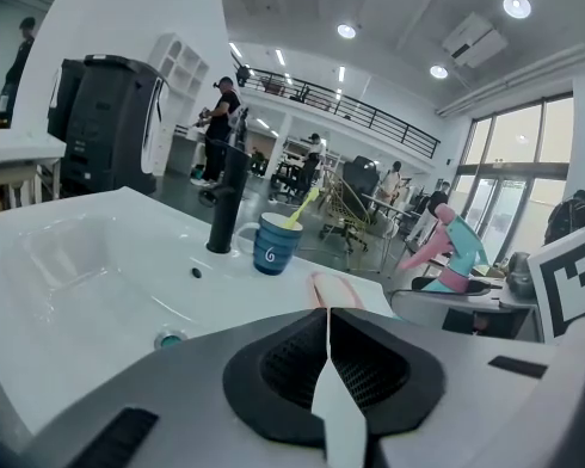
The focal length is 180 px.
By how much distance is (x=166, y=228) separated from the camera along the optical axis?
0.332 metres

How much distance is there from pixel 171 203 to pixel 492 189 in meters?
5.655

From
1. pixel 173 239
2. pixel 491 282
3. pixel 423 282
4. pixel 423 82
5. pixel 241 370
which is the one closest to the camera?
pixel 241 370

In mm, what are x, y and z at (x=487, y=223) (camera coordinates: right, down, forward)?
(4063, -135, 2459)

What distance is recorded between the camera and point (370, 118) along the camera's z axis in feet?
14.259

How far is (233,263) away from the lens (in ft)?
1.019

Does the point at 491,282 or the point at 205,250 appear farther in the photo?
the point at 205,250

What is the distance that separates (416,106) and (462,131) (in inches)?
62.67

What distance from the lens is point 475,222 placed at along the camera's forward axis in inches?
109.13

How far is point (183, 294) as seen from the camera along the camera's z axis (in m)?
0.225

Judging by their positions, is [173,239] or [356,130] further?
[356,130]

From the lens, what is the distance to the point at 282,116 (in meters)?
4.773

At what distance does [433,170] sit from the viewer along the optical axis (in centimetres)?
429.5

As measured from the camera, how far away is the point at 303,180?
336.5 centimetres

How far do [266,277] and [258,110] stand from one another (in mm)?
5966

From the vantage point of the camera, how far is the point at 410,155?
4351 millimetres

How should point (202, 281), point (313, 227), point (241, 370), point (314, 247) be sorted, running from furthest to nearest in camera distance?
1. point (313, 227)
2. point (314, 247)
3. point (202, 281)
4. point (241, 370)

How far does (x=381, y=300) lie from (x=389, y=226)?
3010mm

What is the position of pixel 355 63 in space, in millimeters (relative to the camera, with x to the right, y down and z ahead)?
(1477, -4560, 3424)

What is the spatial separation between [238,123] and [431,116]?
5580 mm

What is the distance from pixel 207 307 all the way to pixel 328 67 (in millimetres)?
6006

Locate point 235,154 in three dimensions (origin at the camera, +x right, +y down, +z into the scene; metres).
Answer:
(-0.092, -0.123, 0.269)

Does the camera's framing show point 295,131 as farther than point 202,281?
Yes
